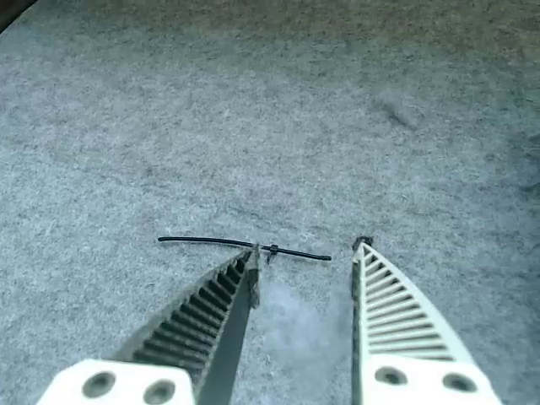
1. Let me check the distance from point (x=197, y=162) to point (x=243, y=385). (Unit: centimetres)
Looks like 15 centimetres.
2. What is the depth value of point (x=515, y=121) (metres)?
Close to 0.26 metres.
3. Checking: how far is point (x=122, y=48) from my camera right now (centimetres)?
Estimated at 36 centimetres.
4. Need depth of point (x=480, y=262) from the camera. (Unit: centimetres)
I'd estimate 21 centimetres.
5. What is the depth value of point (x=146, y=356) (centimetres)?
The camera is 9 centimetres from point (x=146, y=356).
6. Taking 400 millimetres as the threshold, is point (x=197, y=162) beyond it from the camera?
no
